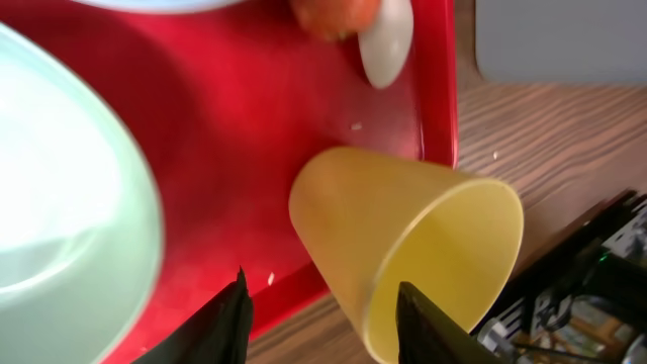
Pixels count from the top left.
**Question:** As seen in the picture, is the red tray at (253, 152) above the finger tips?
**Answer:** Yes.

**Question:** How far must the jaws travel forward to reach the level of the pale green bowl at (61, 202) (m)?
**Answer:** 0.04

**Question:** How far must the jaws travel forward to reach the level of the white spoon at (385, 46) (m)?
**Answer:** 0.10

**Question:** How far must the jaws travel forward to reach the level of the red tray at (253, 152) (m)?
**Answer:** 0.07

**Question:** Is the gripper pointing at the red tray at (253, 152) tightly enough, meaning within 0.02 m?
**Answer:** No.

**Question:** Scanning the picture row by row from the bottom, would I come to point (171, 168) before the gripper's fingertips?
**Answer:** No.

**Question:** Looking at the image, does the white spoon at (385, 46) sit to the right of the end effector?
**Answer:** Yes.

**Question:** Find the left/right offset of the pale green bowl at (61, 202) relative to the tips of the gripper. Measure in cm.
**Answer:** 10 to the left

